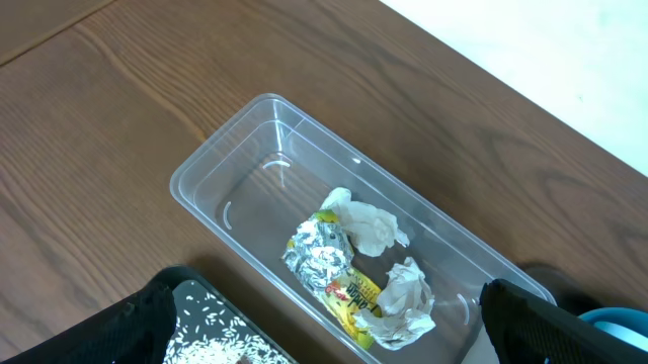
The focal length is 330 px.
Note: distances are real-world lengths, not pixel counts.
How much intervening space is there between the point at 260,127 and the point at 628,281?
45.4 cm

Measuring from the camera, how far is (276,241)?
0.358 metres

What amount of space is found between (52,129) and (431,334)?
484 millimetres

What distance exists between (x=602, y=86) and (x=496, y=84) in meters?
0.122

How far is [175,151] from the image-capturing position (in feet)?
1.267

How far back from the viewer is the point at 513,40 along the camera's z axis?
427 millimetres

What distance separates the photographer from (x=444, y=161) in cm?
41.7

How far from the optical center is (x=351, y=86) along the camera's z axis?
0.447 m

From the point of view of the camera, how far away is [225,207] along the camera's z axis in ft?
1.197

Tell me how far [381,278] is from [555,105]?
350 mm

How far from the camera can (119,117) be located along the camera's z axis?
39.5 cm

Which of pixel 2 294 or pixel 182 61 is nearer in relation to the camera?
pixel 2 294

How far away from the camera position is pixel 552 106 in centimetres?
45.6

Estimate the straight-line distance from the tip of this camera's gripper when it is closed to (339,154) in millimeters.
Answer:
228

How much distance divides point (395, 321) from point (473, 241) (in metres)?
0.104

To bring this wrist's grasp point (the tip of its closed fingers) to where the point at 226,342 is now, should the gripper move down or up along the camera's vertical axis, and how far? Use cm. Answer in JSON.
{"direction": "down", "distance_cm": 11.8}

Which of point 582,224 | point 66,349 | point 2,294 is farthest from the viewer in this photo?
point 582,224

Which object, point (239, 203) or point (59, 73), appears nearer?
point (239, 203)

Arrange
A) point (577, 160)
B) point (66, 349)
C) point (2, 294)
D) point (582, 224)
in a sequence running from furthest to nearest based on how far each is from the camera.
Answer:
point (577, 160) → point (582, 224) → point (2, 294) → point (66, 349)

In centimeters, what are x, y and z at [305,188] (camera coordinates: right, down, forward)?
(-2.5, 0.7, 38.4)

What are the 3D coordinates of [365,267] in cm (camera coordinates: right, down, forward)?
(4.1, 9.0, 34.8)

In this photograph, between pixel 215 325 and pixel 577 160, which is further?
pixel 577 160

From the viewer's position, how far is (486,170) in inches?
16.44

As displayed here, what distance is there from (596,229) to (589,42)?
0.222 metres

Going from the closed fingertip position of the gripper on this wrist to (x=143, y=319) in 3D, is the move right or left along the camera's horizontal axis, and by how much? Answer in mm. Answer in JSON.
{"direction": "left", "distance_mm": 45}

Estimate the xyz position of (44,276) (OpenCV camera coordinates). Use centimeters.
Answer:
(-28.0, 9.3, 32.3)

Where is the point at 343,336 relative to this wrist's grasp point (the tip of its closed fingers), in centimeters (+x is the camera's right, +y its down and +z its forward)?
(1.7, 11.3, 21.7)
